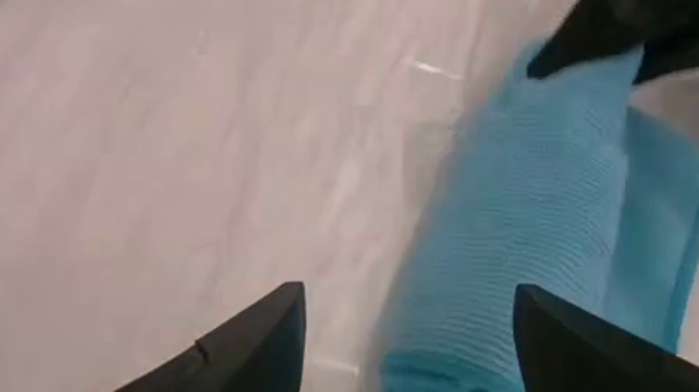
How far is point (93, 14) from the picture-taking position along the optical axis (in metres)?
0.198

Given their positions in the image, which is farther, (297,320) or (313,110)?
(313,110)

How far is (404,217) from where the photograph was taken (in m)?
0.184

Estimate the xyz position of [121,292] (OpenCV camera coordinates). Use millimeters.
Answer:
(-72, 31, 160)

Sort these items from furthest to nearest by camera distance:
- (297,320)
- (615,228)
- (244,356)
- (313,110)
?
(313,110) > (615,228) > (297,320) > (244,356)

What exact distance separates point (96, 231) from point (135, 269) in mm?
18

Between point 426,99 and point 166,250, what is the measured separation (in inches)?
4.50

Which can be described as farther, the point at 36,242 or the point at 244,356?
the point at 36,242

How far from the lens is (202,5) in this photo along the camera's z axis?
0.682 feet

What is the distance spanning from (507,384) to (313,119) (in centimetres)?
11.7

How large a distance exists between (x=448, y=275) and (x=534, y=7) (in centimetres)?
15.4

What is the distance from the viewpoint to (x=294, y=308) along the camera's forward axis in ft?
0.297

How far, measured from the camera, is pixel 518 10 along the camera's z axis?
0.233 metres

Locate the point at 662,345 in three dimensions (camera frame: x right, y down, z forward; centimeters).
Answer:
(10.7, 5.1, 16.7)

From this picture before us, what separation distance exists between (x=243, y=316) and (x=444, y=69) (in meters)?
0.159

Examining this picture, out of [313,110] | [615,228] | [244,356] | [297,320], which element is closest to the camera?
[244,356]

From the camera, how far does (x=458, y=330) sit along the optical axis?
13.5 centimetres

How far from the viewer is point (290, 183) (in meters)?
0.183

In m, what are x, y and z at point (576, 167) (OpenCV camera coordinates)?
(0.071, -0.009, 0.157)

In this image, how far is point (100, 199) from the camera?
0.560 feet

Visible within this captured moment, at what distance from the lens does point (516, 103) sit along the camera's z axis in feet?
0.570

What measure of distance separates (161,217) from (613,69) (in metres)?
0.162
